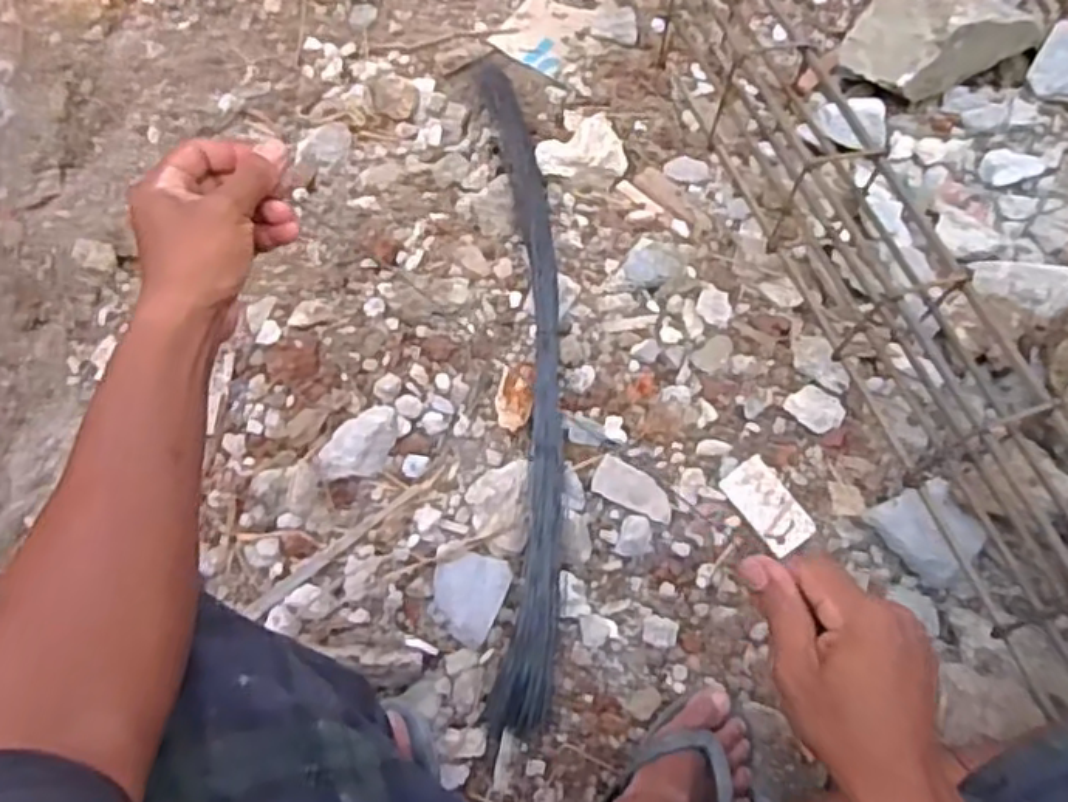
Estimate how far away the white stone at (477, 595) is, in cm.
87.5
